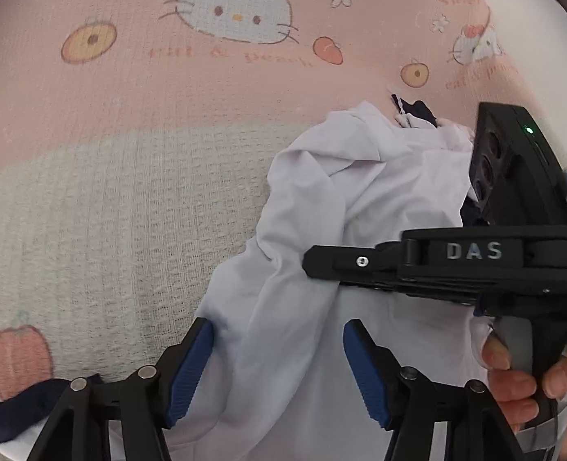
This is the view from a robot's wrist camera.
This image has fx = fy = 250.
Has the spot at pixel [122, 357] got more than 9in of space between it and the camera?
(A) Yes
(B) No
(B) No
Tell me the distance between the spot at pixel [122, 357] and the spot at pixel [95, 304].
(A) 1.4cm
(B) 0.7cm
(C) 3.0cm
(C) 3.0cm
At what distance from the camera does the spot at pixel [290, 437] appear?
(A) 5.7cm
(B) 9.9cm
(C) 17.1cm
(B) 9.9cm
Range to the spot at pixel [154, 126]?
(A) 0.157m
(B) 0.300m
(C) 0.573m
(A) 0.157m
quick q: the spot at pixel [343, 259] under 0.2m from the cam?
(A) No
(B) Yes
(B) Yes
